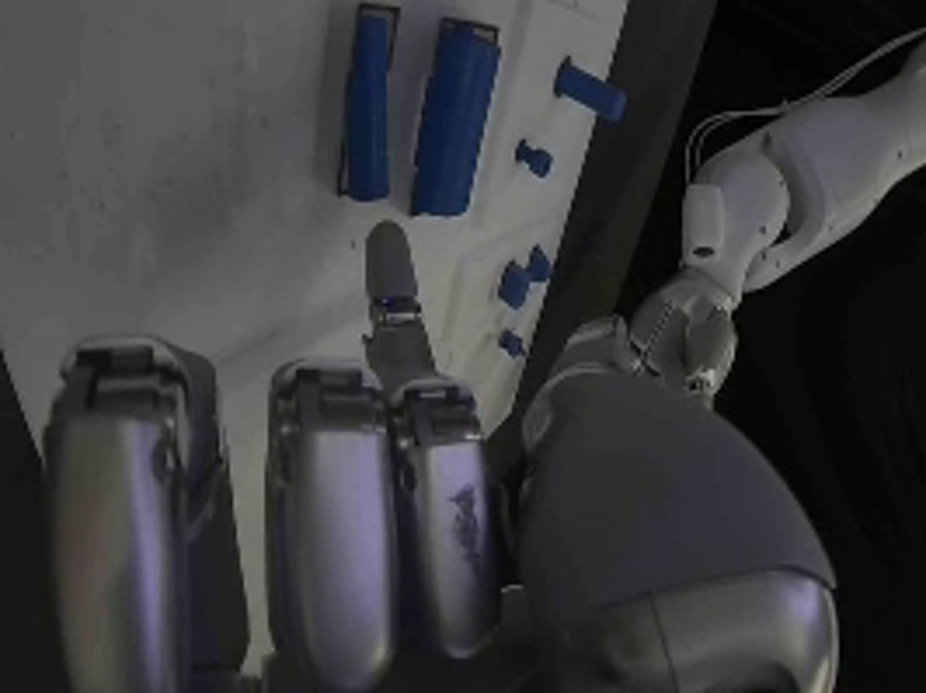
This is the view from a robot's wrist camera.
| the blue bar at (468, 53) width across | 3 cm |
